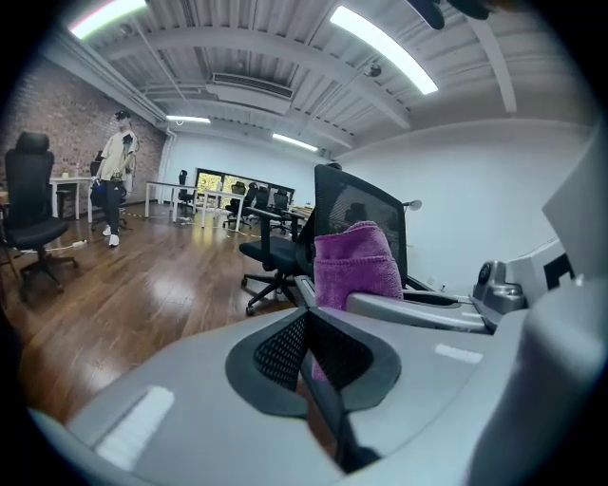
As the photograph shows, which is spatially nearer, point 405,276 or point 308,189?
point 405,276

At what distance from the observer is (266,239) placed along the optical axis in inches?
33.95

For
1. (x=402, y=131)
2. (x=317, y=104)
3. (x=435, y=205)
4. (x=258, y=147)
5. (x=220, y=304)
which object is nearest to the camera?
(x=220, y=304)

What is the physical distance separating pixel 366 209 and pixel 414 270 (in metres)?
1.974

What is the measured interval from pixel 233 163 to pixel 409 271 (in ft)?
17.196

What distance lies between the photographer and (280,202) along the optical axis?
3.855 meters

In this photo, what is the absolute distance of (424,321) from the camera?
6.4cm

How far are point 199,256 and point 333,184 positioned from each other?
5.722 feet

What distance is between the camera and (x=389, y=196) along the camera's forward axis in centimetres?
56.2

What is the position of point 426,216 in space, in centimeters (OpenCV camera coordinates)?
(175.7, -31.2, 170.6)

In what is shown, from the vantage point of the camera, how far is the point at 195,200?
10.510 ft

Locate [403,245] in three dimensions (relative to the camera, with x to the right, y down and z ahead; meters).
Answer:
(0.428, 0.030, 0.553)

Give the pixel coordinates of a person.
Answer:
(114, 179)

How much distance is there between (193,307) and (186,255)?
87.7 cm

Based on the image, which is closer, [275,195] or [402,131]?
[402,131]

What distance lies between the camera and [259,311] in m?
0.986

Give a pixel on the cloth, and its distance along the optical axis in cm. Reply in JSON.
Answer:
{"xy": [356, 265], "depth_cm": 12.2}

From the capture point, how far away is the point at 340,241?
13.5 centimetres

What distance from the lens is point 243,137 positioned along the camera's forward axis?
11.411 feet
